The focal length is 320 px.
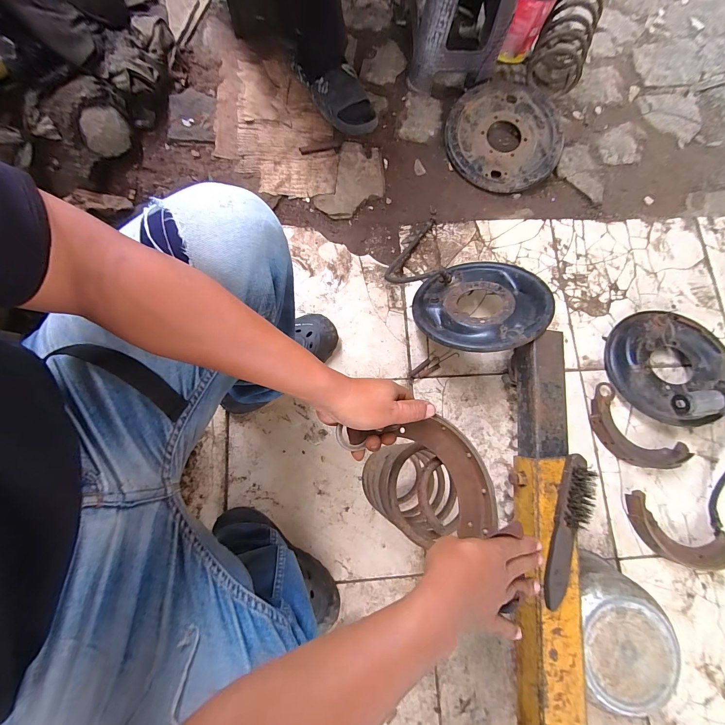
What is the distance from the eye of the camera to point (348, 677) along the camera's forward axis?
0.762 ft

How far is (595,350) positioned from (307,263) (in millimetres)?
716

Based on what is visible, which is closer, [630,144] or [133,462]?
[133,462]

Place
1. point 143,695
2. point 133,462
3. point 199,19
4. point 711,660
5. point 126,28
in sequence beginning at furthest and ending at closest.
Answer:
point 199,19 > point 126,28 > point 711,660 > point 133,462 > point 143,695

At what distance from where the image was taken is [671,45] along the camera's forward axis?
0.956m

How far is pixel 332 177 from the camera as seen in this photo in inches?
31.69

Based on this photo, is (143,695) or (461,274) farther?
(461,274)

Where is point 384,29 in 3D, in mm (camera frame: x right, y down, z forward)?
(63, -950, 918)

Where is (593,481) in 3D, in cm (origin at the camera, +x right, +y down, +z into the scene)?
(35.8, 18.4, 49.8)

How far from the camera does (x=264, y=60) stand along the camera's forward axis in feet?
2.751

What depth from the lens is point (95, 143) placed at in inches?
27.44

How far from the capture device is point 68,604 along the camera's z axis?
274mm

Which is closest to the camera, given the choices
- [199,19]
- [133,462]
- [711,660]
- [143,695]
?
[143,695]

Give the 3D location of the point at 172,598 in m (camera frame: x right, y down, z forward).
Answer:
(-0.175, 0.217, 0.296)

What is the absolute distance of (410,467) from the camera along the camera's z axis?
2.284 ft

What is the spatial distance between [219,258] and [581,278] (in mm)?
859

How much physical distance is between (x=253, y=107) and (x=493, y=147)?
630 millimetres

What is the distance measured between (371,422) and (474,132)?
88.5 centimetres

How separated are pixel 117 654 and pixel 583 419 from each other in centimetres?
84.3

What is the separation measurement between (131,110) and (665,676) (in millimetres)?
1470

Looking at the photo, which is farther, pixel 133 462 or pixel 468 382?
pixel 468 382

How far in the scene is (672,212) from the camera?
84.0cm

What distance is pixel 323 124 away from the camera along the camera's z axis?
0.833m
